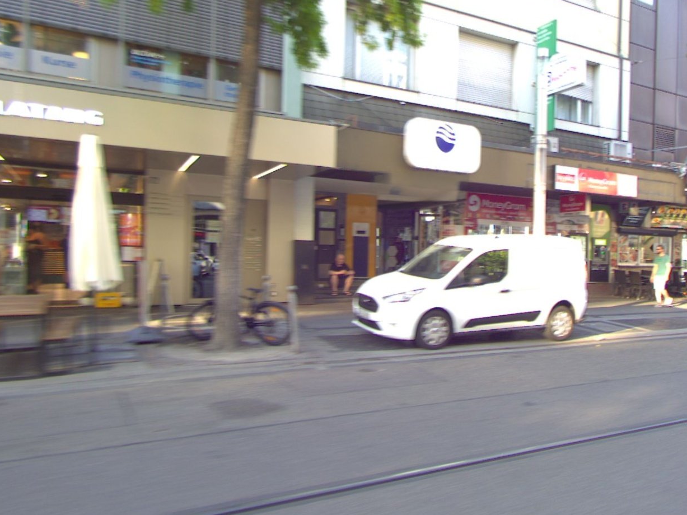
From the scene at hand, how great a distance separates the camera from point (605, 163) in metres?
14.0

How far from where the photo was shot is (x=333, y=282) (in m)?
13.9

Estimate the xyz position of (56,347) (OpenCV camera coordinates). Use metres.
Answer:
(-3.76, 1.14, 7.69)

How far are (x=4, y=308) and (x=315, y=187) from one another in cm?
1055

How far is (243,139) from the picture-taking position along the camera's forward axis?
8.26 metres

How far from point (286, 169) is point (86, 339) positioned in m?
6.00

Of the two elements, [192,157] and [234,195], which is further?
[192,157]

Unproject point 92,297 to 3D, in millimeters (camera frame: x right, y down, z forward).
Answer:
(-5251, 811, 12162)

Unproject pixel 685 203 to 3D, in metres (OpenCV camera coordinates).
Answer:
(11.98, -1.83, 18.27)

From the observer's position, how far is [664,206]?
59.0 feet

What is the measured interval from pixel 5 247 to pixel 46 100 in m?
6.70

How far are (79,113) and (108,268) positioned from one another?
9.49 feet

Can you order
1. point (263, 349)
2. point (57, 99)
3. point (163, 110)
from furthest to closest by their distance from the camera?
1. point (163, 110)
2. point (57, 99)
3. point (263, 349)

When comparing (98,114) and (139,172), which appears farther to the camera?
(139,172)

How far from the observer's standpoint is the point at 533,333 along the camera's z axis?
10.0 metres

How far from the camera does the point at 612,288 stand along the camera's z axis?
17819 millimetres

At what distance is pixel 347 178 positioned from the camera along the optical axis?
1432cm

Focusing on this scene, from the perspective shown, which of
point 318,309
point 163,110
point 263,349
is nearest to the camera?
point 263,349

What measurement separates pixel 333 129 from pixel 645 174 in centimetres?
942

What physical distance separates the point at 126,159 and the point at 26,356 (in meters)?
5.64

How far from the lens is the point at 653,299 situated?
597 inches

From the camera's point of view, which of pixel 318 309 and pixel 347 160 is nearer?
pixel 347 160

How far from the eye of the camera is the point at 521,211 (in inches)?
633
